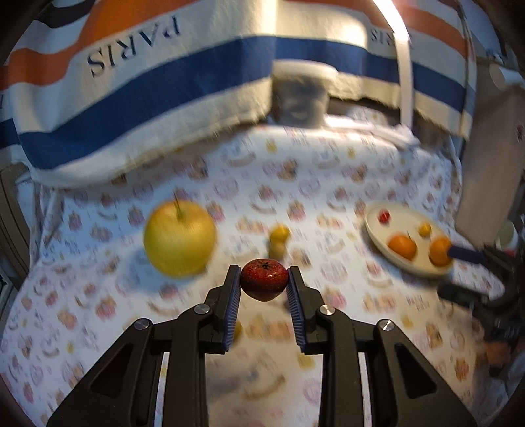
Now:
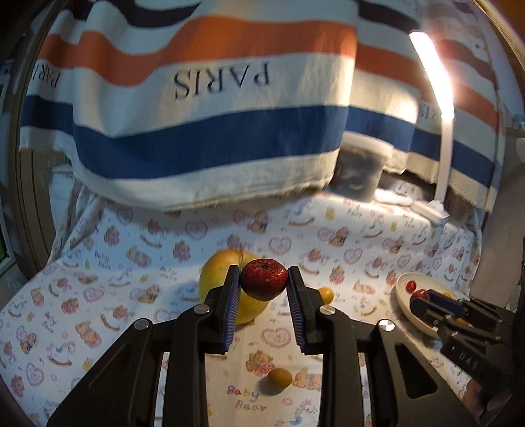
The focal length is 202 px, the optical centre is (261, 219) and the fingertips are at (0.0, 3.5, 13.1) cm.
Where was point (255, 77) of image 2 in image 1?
[165, 32]
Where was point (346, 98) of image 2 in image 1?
[268, 27]
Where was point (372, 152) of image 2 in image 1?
[310, 77]
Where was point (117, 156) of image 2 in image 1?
[55, 146]
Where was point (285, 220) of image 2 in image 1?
[225, 161]
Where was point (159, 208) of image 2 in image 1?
[99, 180]
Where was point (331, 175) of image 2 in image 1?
[263, 105]
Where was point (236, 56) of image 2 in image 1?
[145, 20]
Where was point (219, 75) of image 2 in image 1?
[131, 42]
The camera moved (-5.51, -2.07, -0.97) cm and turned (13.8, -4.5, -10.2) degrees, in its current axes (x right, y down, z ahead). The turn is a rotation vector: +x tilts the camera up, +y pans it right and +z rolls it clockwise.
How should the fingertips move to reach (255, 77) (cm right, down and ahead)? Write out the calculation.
Match in image 1: (165, 32)
Lens distortion: too large to triangulate
Estimated depth ≈ 20.2 cm
Right of the camera ≈ -0.7 cm
Down from the camera ≈ -17.3 cm
Offset = (right, down, depth) − fingertips = (-0.7, -17.3, 20.2) − (0.0, 3.5, 13.1) = (-0.7, -20.8, 7.1) cm
If I closed now, would that point be between the fingertips? no
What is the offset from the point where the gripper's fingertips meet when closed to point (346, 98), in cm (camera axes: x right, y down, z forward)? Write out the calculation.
Match in image 1: (268, 27)
Lens distortion: too large to triangulate
Estimated depth ≈ 22.1 cm
Right of the camera ≈ 11.5 cm
Down from the camera ≈ -16.5 cm
Offset = (right, down, depth) − fingertips = (11.5, -16.5, 22.1) − (0.0, 3.5, 13.1) = (11.5, -20.0, 9.0) cm
If I closed now, would that point be between the fingertips? no
